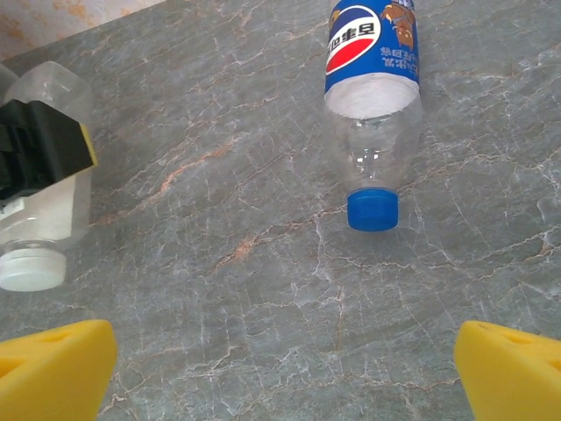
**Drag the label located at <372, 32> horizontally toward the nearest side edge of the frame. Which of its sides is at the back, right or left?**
Left.

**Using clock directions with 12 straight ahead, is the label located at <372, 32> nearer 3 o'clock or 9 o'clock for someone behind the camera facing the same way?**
3 o'clock.

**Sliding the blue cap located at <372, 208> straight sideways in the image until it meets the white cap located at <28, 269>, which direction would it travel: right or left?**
Left.

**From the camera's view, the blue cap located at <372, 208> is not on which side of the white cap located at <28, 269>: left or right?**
Left.

